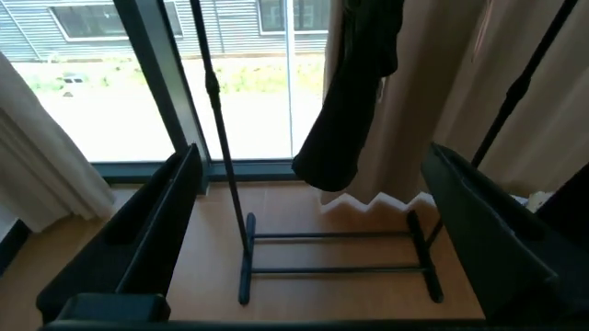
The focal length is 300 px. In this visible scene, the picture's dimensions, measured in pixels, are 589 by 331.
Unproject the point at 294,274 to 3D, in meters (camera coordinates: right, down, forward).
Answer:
(0.009, 0.444, 1.239)

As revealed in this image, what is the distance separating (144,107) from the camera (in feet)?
4.25

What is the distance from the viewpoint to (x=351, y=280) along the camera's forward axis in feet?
3.99

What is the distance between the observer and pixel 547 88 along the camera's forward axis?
100.5 cm

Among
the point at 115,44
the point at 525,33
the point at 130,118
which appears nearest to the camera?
the point at 525,33

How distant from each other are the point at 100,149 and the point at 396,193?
1472 mm

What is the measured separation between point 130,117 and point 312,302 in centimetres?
111.2

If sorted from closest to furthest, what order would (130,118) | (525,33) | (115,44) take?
(525,33), (115,44), (130,118)

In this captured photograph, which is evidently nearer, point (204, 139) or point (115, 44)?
point (115, 44)

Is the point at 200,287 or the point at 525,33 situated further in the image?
the point at 200,287

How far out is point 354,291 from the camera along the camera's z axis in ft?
3.89

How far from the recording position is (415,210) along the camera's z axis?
144.7cm

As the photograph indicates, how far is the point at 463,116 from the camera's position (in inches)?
44.60

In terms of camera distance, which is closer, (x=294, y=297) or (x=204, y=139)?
(x=294, y=297)

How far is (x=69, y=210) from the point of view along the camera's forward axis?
4.683ft

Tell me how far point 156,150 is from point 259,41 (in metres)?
0.77

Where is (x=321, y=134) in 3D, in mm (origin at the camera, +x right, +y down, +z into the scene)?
(60, -65, 603)

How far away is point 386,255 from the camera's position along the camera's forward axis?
1.29 meters

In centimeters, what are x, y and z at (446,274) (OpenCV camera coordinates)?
(64.1, 44.4, 123.3)

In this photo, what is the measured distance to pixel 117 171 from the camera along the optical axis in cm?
151.2

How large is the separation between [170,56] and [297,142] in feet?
2.21

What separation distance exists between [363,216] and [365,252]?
0.18m

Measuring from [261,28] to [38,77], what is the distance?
934 millimetres
